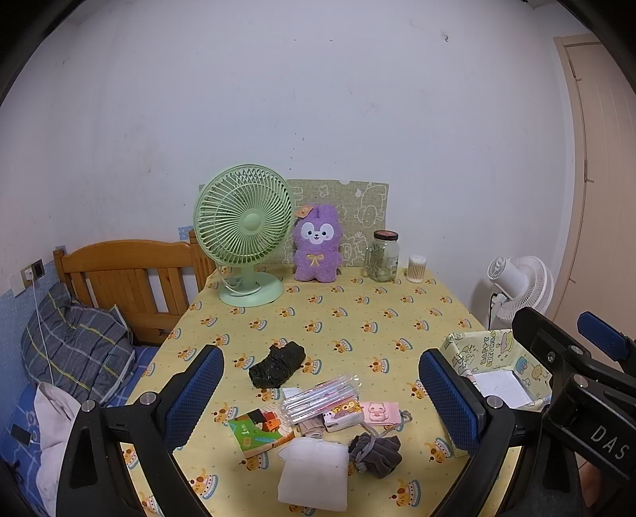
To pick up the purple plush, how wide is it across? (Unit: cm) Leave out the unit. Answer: 12.1
